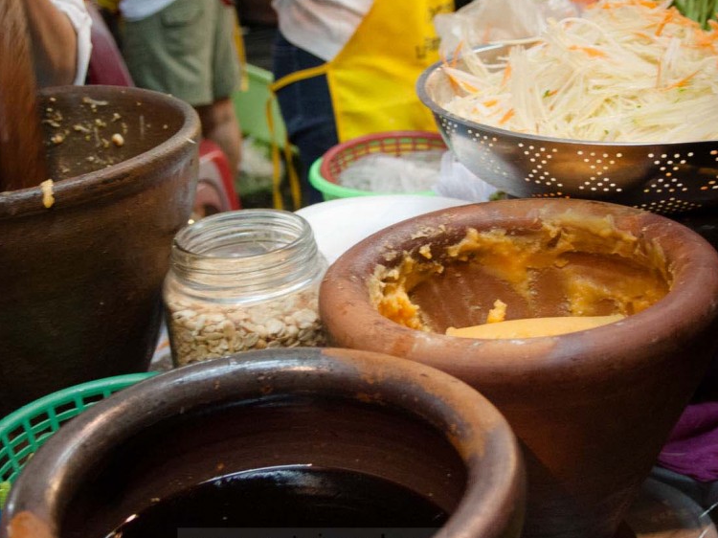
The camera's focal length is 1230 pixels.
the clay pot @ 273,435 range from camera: 553 millimeters
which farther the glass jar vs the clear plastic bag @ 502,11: the clear plastic bag
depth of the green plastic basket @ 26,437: 690 millimeters
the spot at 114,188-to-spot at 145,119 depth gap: 130 millimeters
